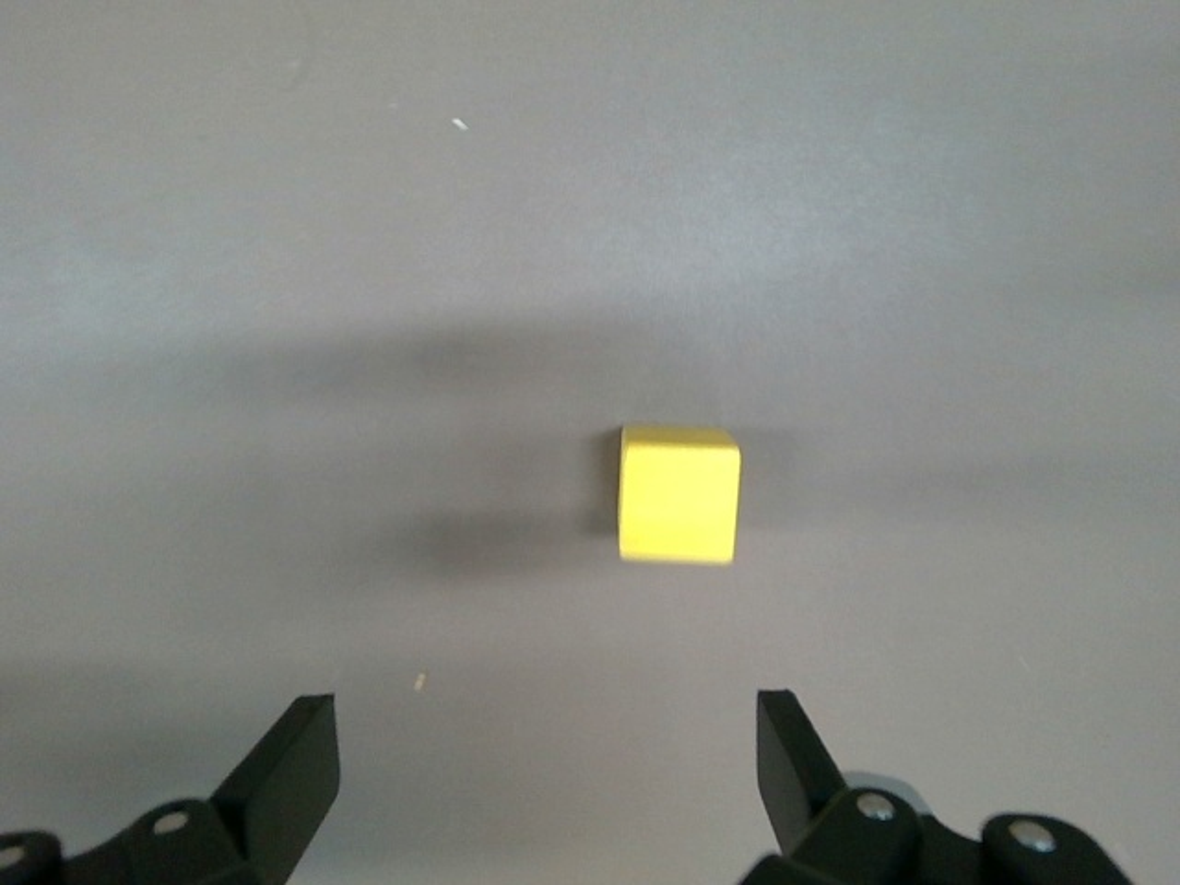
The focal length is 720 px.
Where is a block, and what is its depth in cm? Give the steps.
Location: (679, 493)
Opposite edges: (616, 492), (739, 497)
Size in the image = sqrt((739 - 616)^2 + (497 - 492)^2) = 123 px
Real size: about 5.1 cm
Depth = focal length * real size / size in the image = 720 * 5.1 / 123 = 29.9 cm
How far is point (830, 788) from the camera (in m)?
0.114
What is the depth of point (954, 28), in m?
0.303
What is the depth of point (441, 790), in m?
0.386
